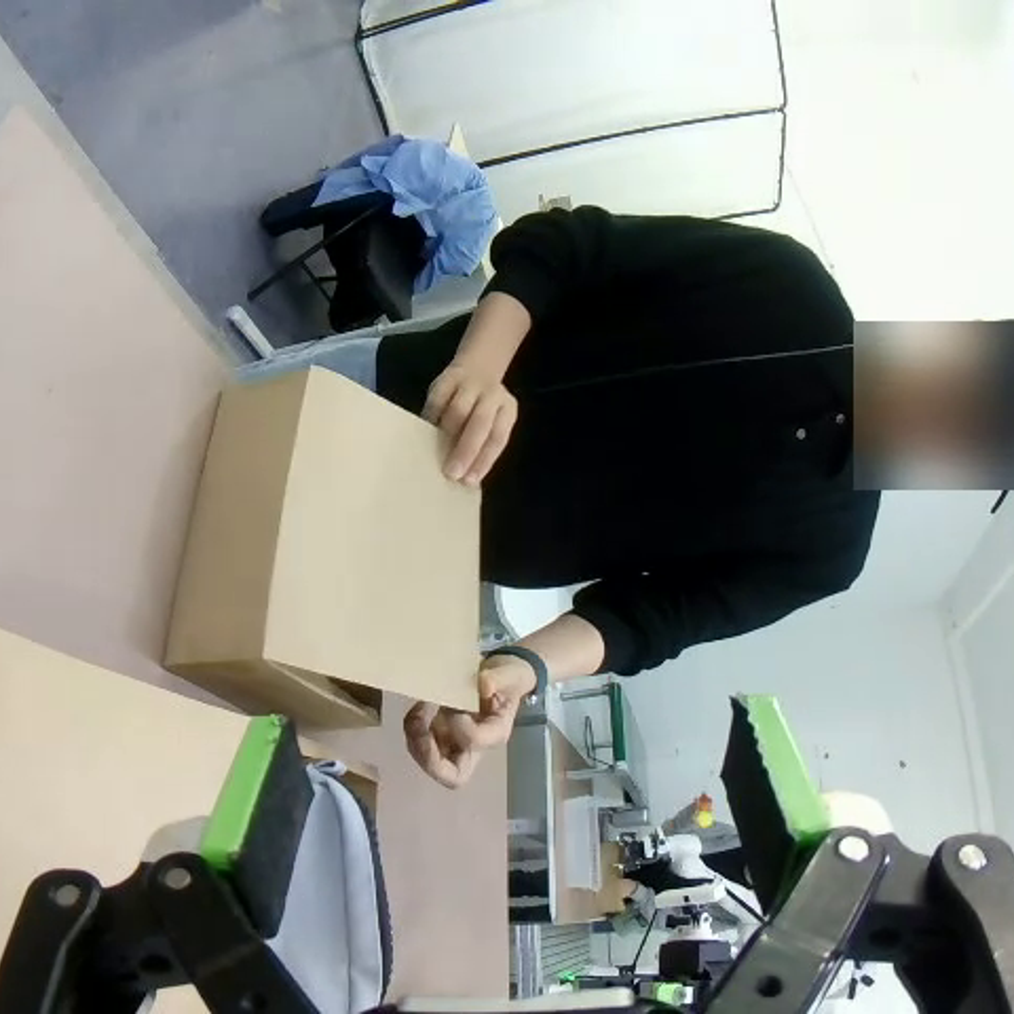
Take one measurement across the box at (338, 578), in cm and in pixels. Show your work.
Physical span: about 27.9 cm
Opposite edges: (314, 725), (369, 394)
Span in pixels = sqrt((369 - 314)^2 + (725 - 394)^2) = 336 px
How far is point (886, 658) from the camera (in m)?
3.362
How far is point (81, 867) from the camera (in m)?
0.286
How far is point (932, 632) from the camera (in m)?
3.343
